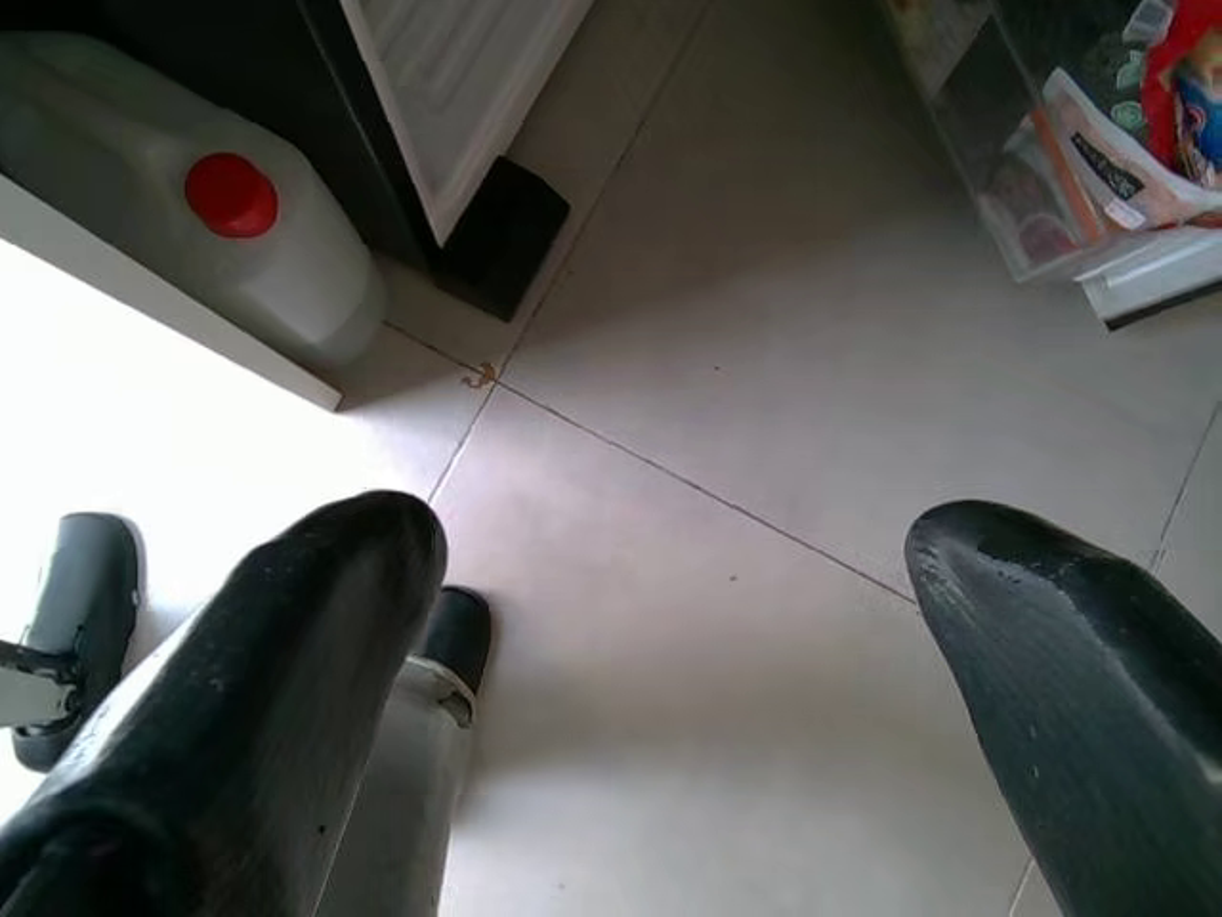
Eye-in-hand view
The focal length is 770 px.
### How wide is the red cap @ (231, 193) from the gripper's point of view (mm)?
~45 millimetres

